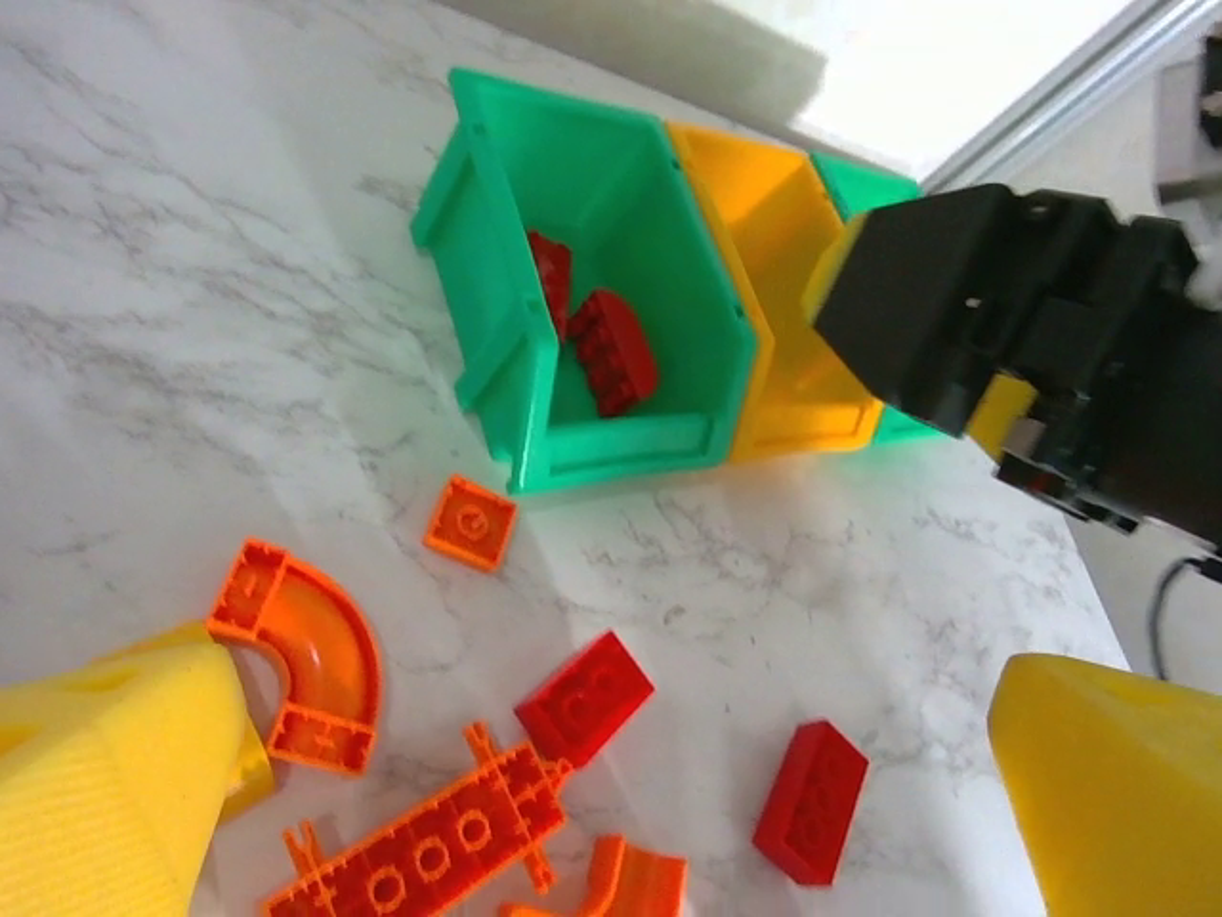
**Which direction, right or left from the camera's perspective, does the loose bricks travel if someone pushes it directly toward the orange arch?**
left

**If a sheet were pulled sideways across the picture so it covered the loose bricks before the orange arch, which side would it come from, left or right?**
right

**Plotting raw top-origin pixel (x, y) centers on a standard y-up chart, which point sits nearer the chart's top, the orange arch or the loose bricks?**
the loose bricks

